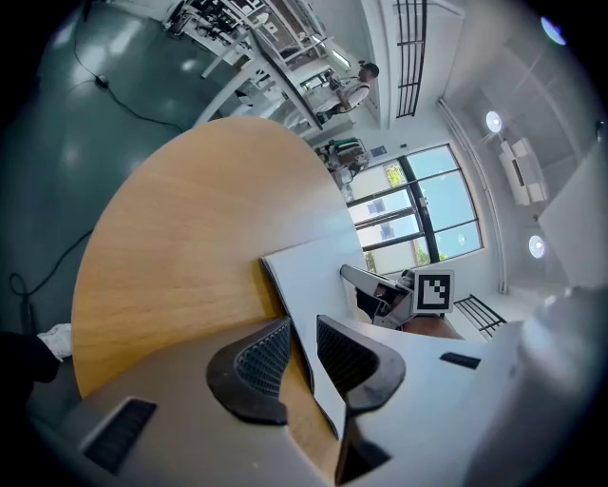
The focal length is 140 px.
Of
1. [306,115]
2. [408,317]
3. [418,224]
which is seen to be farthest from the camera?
[418,224]

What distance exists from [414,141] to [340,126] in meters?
2.280

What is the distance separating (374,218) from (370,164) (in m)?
1.643

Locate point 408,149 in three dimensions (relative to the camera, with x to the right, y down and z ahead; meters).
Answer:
(3.092, -2.799, 3.103)

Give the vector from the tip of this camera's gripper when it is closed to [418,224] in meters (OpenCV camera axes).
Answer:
(3.320, -0.696, 3.303)

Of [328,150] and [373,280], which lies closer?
[373,280]

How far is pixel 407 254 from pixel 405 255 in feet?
0.204

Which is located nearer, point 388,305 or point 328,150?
point 388,305

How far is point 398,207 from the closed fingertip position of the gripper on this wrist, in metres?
4.698

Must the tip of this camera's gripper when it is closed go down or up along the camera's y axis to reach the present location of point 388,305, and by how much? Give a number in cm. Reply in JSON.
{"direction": "down", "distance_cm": 4.8}

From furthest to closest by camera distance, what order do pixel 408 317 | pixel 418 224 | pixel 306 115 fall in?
pixel 418 224
pixel 306 115
pixel 408 317

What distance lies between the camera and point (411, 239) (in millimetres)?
3536

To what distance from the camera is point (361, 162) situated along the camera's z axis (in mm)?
3546

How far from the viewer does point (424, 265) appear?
11.106ft

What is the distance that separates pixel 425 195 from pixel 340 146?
2.832 meters

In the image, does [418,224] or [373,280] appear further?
[418,224]

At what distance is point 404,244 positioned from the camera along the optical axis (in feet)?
11.990

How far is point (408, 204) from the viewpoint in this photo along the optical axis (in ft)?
11.557

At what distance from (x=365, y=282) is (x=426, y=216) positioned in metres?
4.657

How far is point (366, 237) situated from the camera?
4.190 m

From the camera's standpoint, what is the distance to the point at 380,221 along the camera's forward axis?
3952mm

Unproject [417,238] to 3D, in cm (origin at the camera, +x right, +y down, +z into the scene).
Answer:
(331.2, -23.5, 345.7)

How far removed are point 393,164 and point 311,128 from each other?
3995 millimetres

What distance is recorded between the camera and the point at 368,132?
353.1cm

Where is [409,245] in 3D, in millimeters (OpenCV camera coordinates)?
(3122, -17, 3576)

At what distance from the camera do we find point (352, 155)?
3629mm
